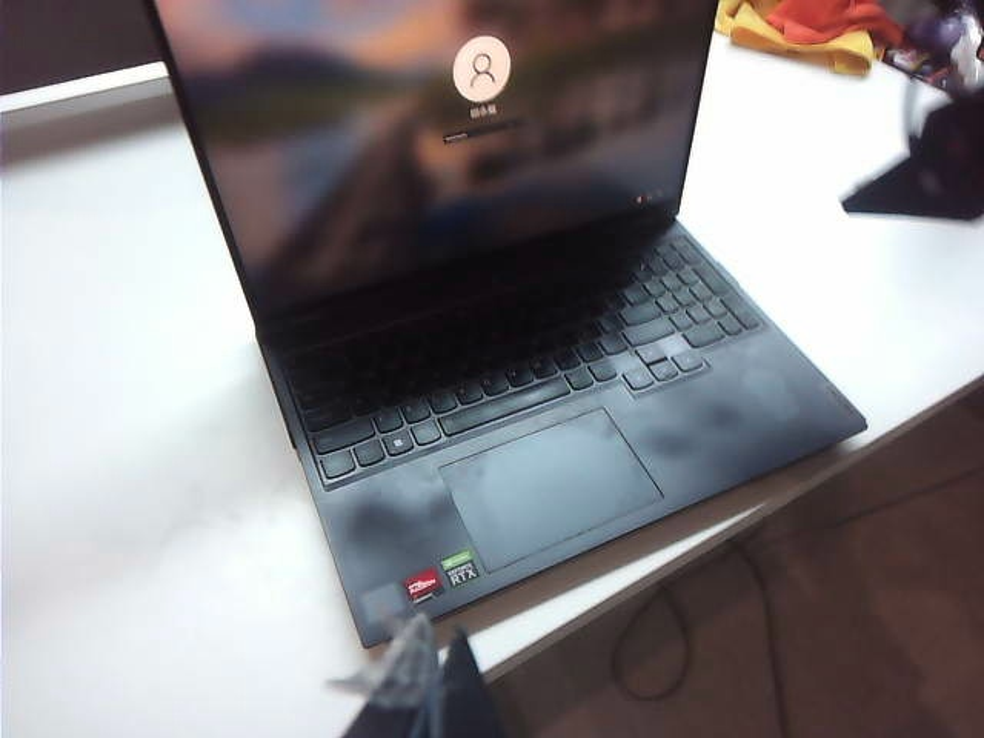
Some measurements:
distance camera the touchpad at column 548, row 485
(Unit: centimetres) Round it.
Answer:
Close to 43 cm.
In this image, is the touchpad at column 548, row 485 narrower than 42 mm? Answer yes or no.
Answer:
No
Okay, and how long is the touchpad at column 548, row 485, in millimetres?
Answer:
It's 118 mm long.
